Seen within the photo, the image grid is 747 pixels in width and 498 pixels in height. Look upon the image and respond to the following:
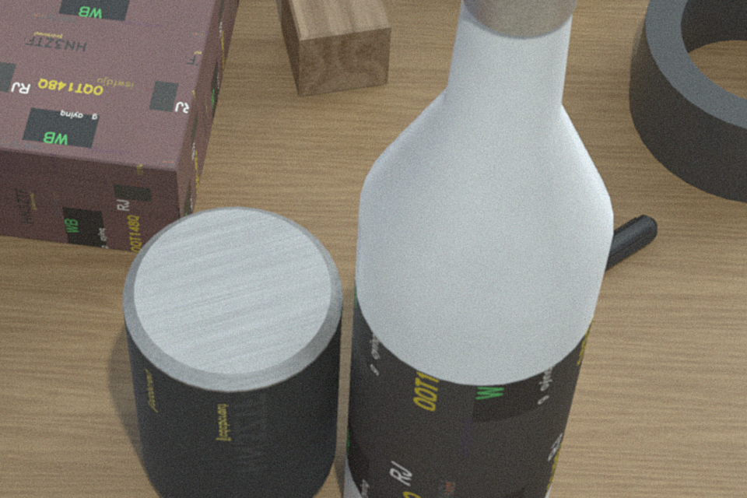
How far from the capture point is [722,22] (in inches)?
33.26

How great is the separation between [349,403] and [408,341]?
90mm

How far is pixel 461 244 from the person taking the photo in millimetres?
535

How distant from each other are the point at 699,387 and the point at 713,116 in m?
0.110

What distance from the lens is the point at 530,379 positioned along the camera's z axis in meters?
0.580

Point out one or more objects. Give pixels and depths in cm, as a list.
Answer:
- block (336,43): 80.4 cm

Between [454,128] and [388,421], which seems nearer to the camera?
[454,128]

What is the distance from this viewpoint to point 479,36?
0.486 meters

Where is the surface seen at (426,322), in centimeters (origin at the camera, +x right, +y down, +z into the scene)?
(1.6, 2.1, 55.6)

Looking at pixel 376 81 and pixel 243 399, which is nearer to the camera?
pixel 243 399

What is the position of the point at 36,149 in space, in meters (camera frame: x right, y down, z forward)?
(-0.129, -0.038, 0.732)

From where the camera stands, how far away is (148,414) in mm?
666

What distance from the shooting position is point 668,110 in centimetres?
78.9

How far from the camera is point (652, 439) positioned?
74.0 centimetres

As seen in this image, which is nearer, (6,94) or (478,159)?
(478,159)

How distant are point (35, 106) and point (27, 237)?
0.063m

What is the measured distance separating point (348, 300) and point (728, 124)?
169 mm

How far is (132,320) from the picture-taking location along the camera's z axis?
634mm
